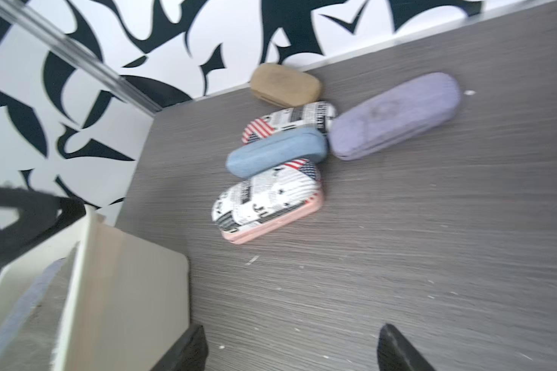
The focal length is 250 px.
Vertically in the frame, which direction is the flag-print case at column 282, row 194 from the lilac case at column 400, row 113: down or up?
Down
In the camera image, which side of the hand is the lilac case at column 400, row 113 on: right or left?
Right
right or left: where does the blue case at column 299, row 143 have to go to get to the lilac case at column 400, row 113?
Right
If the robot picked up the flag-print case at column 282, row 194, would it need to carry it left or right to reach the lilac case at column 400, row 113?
Right
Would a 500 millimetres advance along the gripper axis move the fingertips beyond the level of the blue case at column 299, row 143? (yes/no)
Yes
